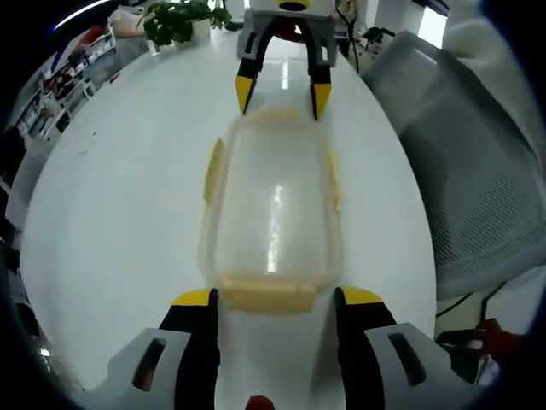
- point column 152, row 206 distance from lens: 155 mm
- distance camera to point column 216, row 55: 349 mm
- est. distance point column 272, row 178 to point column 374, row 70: 357 mm
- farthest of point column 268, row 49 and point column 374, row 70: Point column 268, row 49
